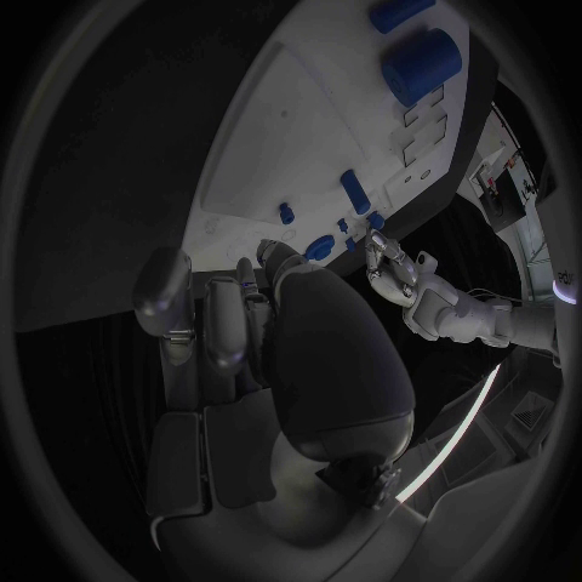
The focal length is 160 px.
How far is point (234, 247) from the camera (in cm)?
21.7
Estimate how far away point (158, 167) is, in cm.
9.4
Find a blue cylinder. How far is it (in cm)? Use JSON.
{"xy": [352, 187], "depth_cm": 14.9}
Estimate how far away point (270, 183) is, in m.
0.133
